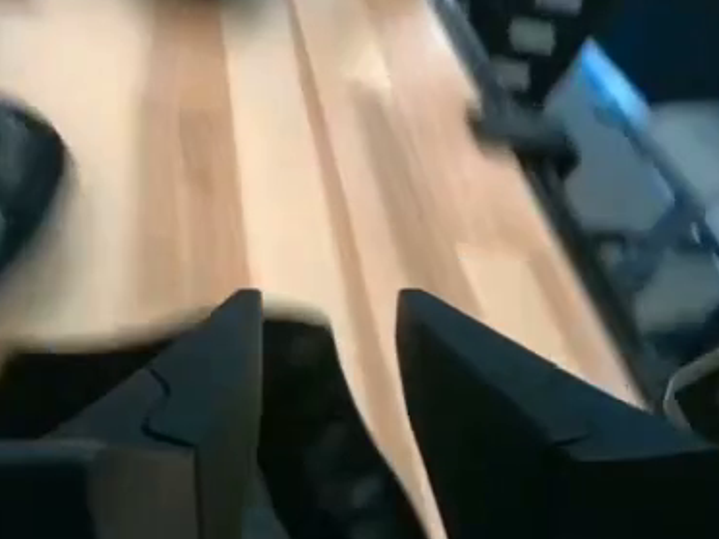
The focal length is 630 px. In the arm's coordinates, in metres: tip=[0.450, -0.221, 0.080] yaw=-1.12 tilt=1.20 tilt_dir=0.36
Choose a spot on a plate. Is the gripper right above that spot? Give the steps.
Plate: pixel (308, 425)
Spot straight below the gripper: (244, 512)
Gap right in the image ≈ 0.017 m
Gap up in the image ≈ 0.024 m
Image right, in the arm's axes = (cos(yaw), sin(yaw)) = (cos(-1.12), sin(-1.12)) = (0.436, -0.900)
Image up, in the arm's axes = (-sin(yaw), cos(yaw)) = (0.900, 0.436)
Move = gap right × image right + gap up × image up = 0.017 × (0.436, -0.900) + 0.024 × (0.900, 0.436) = (0.029, -0.005) m
New position = tip + move = (0.450, -0.221) + (0.029, -0.005) = (0.479, -0.226) m
Distance to move = √(0.029² + (-0.005)²) = 0.029 m
Lined up (within 0.02 m)? 0.029 ≥ 0.02, so no
